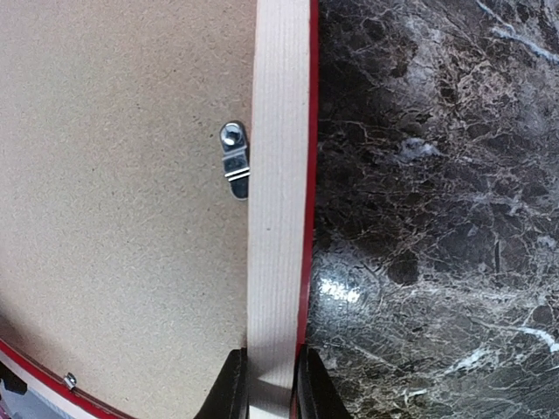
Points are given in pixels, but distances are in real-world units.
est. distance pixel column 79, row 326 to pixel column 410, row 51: 23.2 centimeters
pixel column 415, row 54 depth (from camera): 10.3 centimeters
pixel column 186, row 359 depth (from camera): 13.7 centimeters
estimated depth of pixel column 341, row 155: 12.2 centimeters
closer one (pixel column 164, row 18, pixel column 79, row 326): pixel column 164, row 18
